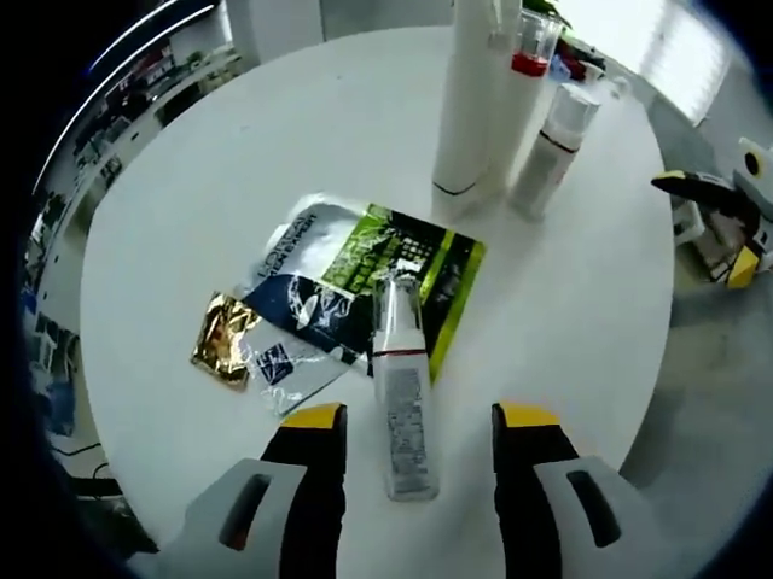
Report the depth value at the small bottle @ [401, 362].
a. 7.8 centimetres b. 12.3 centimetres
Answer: b.
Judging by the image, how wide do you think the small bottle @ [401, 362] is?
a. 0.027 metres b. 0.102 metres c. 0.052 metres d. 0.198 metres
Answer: a.
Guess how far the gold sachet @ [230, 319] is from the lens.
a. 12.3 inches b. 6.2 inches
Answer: b.
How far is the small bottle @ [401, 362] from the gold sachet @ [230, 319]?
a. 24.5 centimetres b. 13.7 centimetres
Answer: b.
